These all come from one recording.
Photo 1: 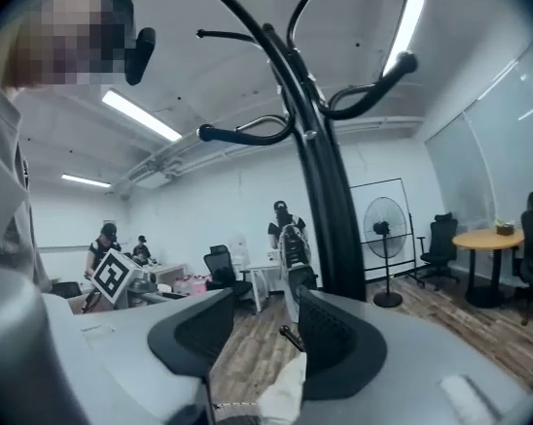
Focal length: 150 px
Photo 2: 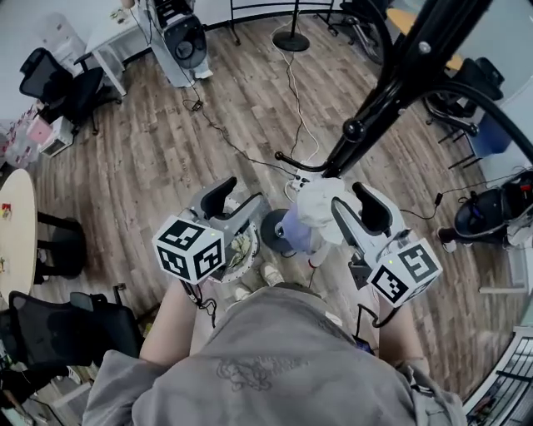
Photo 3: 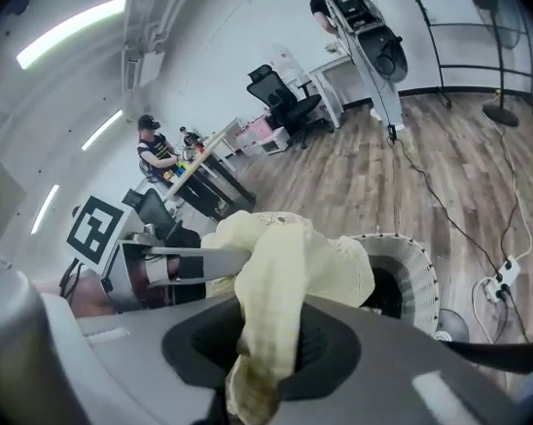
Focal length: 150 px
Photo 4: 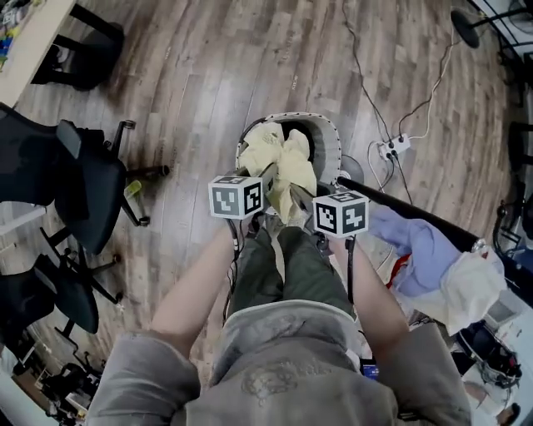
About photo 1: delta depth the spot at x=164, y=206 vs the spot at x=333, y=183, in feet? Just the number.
10.4
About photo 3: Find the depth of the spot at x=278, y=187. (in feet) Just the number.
5.0
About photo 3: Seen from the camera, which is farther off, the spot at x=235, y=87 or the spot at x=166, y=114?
spot at x=166, y=114
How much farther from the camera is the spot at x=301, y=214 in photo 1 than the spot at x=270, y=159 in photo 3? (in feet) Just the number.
1.2
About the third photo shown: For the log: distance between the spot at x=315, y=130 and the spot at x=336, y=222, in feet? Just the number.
5.1
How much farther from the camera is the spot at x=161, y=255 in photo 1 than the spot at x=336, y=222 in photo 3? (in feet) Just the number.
7.7
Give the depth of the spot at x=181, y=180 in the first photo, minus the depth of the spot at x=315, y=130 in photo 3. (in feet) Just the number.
4.5
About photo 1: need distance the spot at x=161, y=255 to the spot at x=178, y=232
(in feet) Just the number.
3.1
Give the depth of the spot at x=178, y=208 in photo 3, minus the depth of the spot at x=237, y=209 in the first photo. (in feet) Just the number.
5.1
